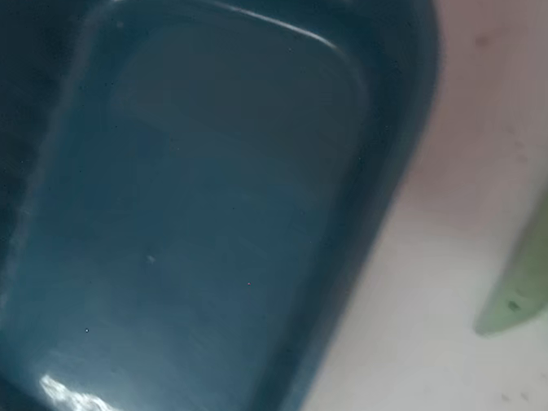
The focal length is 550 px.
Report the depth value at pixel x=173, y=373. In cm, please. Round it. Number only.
24
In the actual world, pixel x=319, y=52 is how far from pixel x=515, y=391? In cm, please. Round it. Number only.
15
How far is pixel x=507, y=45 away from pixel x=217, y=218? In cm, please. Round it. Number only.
13
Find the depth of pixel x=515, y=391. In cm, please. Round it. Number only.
23
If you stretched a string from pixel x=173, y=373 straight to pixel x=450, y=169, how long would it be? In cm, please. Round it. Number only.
14
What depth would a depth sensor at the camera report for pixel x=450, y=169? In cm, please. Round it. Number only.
24
